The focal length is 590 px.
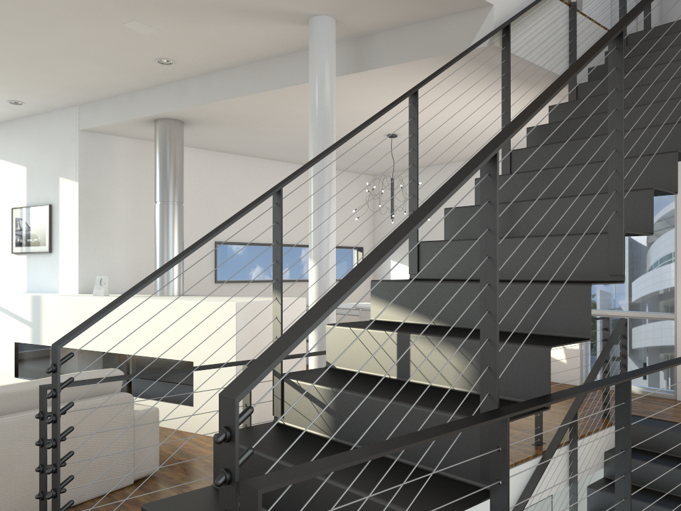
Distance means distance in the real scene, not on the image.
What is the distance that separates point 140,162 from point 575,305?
438 centimetres

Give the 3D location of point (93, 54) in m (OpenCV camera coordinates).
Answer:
(-1.56, -1.37, 3.73)

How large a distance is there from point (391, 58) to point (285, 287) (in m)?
3.39

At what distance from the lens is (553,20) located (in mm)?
3455

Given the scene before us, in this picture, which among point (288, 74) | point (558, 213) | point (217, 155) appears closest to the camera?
point (558, 213)

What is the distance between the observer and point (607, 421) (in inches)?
160

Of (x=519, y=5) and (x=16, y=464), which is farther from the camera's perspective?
(x=519, y=5)

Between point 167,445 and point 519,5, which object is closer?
point 519,5

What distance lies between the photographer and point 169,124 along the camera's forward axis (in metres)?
4.50

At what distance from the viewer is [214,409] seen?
3.67 meters

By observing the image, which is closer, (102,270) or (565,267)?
(565,267)

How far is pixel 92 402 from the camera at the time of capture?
2666mm

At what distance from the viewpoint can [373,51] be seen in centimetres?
341

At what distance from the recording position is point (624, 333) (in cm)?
406

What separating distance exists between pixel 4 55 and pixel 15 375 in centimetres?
252

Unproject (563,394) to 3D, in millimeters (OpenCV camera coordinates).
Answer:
(588, 326, 1553)

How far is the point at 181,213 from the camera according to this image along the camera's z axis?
4.57m

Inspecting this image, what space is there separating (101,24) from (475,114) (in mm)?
2589

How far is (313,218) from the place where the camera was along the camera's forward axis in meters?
3.17

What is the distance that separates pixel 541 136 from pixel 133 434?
2608 millimetres

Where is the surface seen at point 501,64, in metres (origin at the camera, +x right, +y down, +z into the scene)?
(0.85, -1.08, 3.09)

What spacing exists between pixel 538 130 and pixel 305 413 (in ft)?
6.96

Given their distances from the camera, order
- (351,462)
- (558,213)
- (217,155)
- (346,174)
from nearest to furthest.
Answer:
(351,462) < (558,213) < (217,155) < (346,174)
